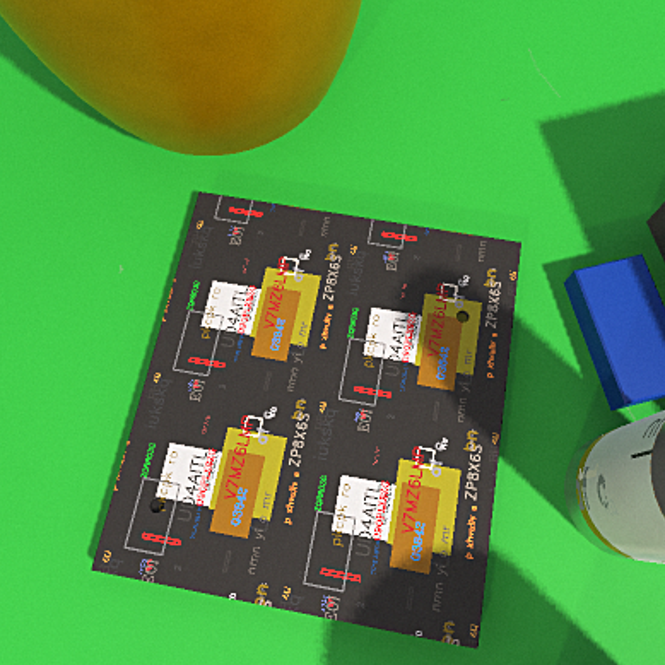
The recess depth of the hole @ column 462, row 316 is 0.004 meters.
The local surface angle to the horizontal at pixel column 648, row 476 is 89°.
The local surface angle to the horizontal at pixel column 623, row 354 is 0°.
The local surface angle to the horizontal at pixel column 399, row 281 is 0°.
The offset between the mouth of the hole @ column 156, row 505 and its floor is 0.003 meters.
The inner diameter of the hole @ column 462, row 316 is 0.005 meters.
